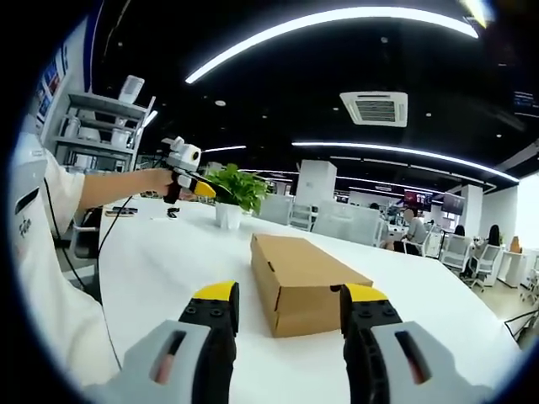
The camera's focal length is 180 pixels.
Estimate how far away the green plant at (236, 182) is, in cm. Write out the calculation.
Actual size ≈ 17.7 cm
Endpoints: (230, 204), (240, 171)
Apparent size = √((240 − 230)² + (204 − 171)²) = 34 px
Distance = focal length × actual size / apparent size = 180 × 17.7 / 34 = 93.7 cm
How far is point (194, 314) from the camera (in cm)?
6.7
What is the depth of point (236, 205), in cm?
86.1
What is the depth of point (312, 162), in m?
5.21
